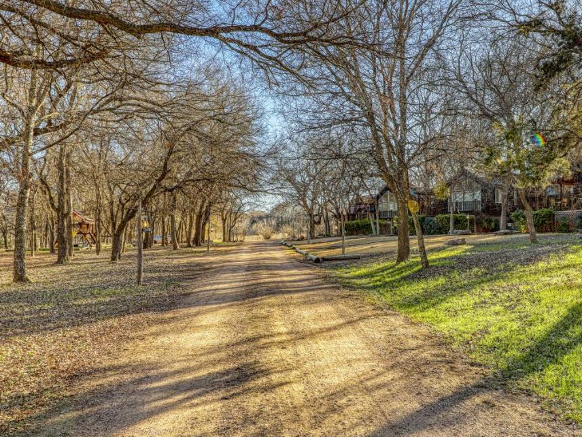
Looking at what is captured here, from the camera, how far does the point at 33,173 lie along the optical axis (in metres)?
19.9

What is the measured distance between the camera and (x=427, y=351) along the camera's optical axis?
6066 millimetres

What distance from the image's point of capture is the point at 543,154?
6.39 metres

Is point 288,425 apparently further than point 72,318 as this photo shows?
No

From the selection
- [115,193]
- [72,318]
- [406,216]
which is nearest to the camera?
[72,318]

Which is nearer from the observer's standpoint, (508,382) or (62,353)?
(508,382)

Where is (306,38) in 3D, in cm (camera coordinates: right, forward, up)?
(20, 492, 199)

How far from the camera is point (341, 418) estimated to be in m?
3.96

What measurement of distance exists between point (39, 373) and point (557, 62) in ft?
25.9

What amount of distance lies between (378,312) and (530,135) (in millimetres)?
4528

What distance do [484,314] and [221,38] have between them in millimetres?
6339

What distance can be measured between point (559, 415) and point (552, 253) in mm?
10213

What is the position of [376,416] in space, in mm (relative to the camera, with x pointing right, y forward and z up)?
(826, 3972, -1905)

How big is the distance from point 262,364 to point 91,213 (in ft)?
163

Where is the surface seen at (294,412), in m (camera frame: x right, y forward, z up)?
(0.04, 4.17, -1.92)

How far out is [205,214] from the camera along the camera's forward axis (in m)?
44.2

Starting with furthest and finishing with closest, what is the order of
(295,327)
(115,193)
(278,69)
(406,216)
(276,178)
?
(115,193) → (276,178) → (406,216) → (295,327) → (278,69)

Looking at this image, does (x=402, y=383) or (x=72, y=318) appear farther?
(x=72, y=318)

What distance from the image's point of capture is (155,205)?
117 feet

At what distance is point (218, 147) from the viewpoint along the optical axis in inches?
451

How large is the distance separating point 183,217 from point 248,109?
31675 millimetres

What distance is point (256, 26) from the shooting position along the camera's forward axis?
197 inches

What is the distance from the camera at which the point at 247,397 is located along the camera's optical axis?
4.62 m
